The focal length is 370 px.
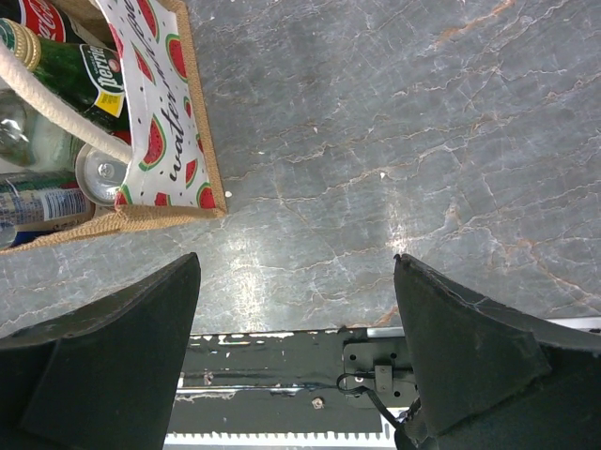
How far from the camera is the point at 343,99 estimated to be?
0.354 meters

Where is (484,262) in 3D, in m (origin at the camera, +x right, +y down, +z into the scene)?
(0.175, 0.035, 0.348)

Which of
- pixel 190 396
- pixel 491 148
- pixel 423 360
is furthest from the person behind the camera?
pixel 190 396

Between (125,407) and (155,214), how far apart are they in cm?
19.4

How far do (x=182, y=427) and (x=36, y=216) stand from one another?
0.287 m

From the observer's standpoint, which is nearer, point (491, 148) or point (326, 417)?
point (491, 148)

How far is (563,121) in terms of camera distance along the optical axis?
0.325 metres

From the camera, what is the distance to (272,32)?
359 mm

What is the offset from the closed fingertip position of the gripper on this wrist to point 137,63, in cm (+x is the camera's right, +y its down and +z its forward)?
(-11.1, -13.0, 10.2)

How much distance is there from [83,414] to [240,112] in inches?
13.25

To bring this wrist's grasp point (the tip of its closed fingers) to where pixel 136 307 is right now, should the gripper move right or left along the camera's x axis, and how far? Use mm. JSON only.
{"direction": "left", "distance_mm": 41}

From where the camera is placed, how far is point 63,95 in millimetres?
248

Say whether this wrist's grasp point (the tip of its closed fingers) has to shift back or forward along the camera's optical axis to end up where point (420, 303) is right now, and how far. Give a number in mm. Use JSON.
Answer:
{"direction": "back", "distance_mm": 31}

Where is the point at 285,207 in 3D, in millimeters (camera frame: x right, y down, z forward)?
(-16, -19, 374)

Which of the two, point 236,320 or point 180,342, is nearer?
point 180,342

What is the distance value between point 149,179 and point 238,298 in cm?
17.4

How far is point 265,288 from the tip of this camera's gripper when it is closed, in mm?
243

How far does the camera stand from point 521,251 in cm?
34.1

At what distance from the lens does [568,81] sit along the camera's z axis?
0.321 metres

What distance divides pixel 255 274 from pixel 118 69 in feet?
0.726

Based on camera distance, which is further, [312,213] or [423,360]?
[312,213]

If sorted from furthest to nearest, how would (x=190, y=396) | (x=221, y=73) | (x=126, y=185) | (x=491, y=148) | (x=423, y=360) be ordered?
(x=190, y=396), (x=221, y=73), (x=491, y=148), (x=126, y=185), (x=423, y=360)

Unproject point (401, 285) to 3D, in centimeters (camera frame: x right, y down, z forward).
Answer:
(3.9, 2.3, 14.1)

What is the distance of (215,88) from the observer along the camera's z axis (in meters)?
0.373

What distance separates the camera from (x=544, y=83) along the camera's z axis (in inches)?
12.79

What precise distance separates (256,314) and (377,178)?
0.189m

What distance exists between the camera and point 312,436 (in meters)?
0.388
